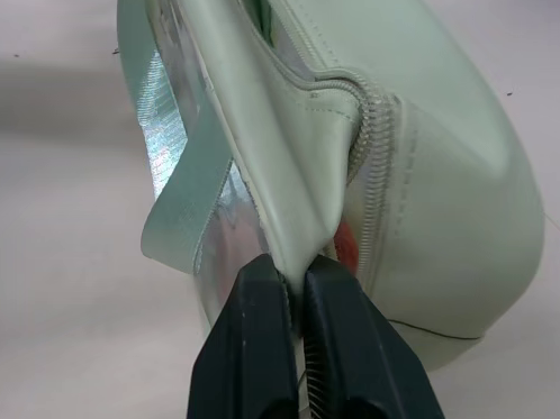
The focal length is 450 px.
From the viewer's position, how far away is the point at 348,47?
116mm

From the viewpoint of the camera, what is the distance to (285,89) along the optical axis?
0.337ft

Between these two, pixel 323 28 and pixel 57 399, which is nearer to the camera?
pixel 323 28

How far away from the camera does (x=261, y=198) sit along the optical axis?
0.086m

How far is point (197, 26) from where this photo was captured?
3.94 inches

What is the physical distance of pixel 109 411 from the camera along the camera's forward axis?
190mm

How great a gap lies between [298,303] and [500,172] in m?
0.064

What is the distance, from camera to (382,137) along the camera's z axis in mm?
97

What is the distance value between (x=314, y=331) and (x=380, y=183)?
41mm

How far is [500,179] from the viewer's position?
0.367 ft

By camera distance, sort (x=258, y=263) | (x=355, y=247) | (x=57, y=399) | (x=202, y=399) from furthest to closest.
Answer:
(x=57, y=399) → (x=355, y=247) → (x=258, y=263) → (x=202, y=399)

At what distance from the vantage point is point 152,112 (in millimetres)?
212

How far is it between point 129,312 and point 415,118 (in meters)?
0.174

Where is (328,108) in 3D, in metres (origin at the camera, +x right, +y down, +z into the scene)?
(0.011, -0.022, 0.098)

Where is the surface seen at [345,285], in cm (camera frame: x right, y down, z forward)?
(1.1, 1.3, 7.8)

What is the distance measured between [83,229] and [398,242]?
0.194 m

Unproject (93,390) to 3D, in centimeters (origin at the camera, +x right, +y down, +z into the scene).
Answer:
(-8.5, 8.3, 19.4)

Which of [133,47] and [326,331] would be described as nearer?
[326,331]

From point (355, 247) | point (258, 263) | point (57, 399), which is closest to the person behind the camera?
point (258, 263)

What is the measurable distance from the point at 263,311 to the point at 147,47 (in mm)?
178

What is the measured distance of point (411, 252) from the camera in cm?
11.0
